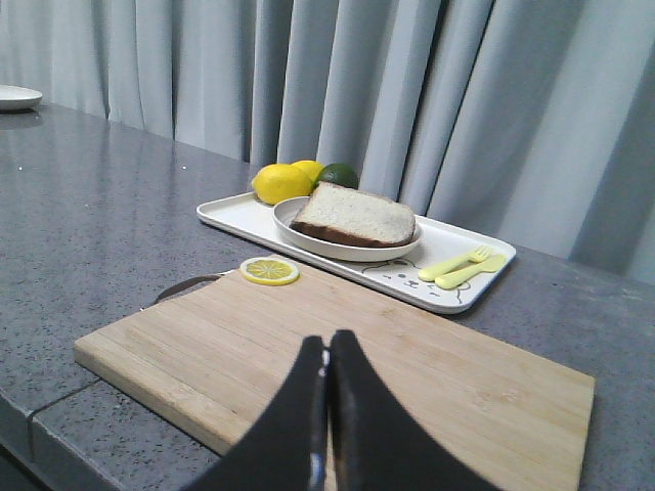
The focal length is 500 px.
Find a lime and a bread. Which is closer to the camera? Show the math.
Lime: at (342, 174), depth: about 76.4 cm
Bread: at (340, 215), depth: about 60.7 cm
Depths: 60.7 < 76.4
Closer: bread
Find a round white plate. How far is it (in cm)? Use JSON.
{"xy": [285, 210], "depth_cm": 68.0}
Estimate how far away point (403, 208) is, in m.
0.638
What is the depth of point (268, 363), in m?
0.363
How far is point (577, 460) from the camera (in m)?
0.313
